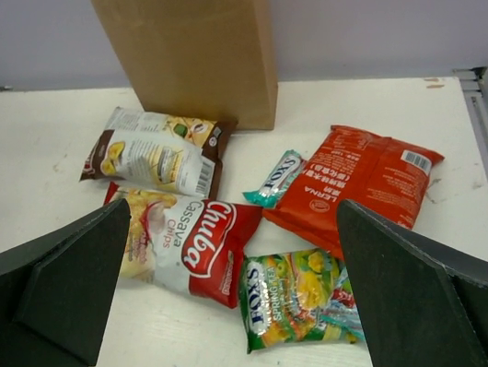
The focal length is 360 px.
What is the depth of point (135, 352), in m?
0.513
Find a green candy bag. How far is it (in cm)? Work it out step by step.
Pixel: (302, 296)
Endpoints: (240, 307), (329, 295)
Apparent size = sqrt((329 - 240)^2 + (307 - 295)^2) = 90 px
Actual size: about 12.1 cm
Distance = focal length * actual size / apparent size = 360 * 12.1 / 90 = 48.4 cm
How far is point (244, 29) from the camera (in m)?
0.531
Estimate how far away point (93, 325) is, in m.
0.112
